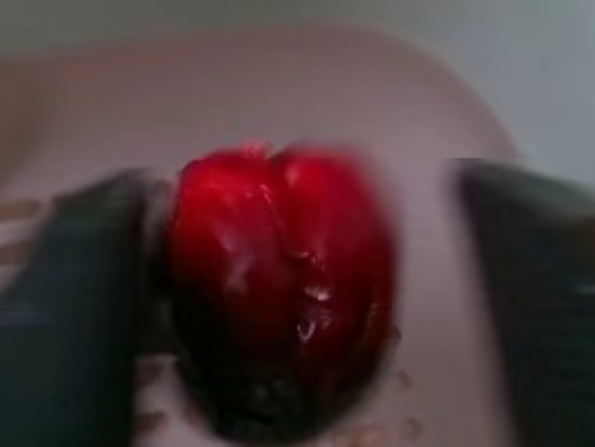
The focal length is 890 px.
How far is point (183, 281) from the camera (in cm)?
8.5
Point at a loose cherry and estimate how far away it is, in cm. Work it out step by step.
Position in the image: (280, 283)
Opposite edges: (279, 150), (279, 443)
Apparent size = 443 - 150 = 293 px
Physical size ≈ 2.9 cm
Depth = focal length * physical size / apparent size = 890 * 2.9 / 293 = 8.8 cm
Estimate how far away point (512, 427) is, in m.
0.075
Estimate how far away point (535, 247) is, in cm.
7.7
